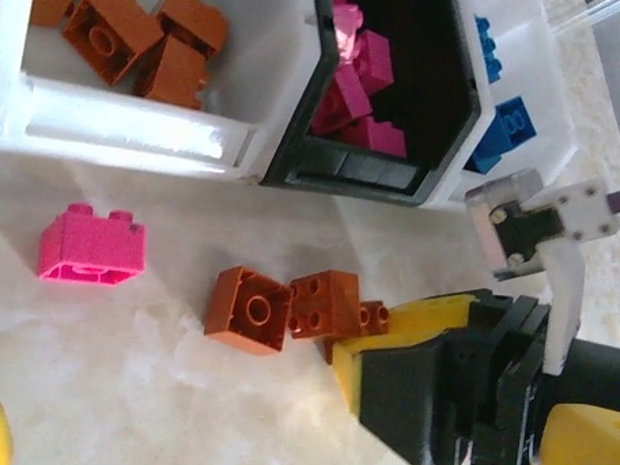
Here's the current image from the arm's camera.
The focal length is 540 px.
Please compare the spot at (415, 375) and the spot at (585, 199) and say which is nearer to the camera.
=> spot at (585, 199)
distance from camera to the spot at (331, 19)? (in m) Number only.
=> 0.232
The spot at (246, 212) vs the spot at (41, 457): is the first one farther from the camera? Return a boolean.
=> true
